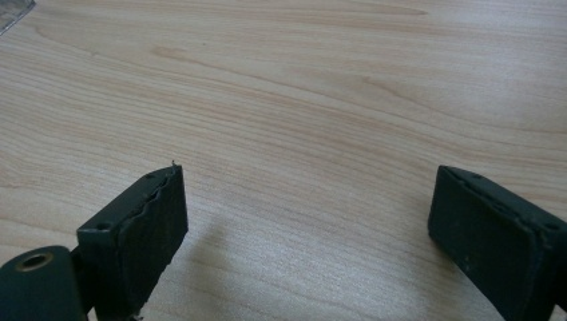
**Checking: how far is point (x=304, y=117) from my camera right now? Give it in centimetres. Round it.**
13cm

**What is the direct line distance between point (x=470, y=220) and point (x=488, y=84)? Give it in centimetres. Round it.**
9cm

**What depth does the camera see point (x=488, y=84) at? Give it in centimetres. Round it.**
13cm

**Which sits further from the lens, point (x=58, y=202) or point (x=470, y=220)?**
point (x=58, y=202)

